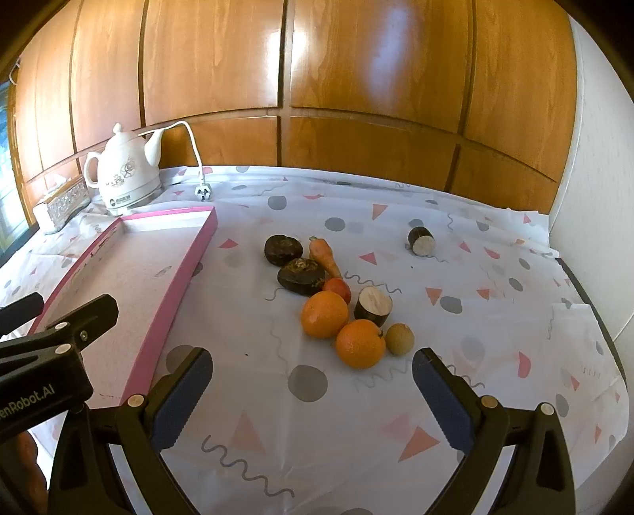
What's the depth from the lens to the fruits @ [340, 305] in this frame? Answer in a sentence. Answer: I'd say 0.194 m.
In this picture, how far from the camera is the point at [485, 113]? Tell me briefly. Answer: Maybe 0.335 m.
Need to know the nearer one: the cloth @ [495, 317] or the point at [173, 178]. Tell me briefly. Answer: The cloth @ [495, 317].
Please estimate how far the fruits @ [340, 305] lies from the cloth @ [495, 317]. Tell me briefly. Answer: approx 0.202 m
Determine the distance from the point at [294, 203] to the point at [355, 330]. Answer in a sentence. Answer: That's roughly 0.256 m.
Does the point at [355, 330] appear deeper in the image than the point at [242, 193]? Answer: nope
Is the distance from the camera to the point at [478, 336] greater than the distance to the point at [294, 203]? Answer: nope
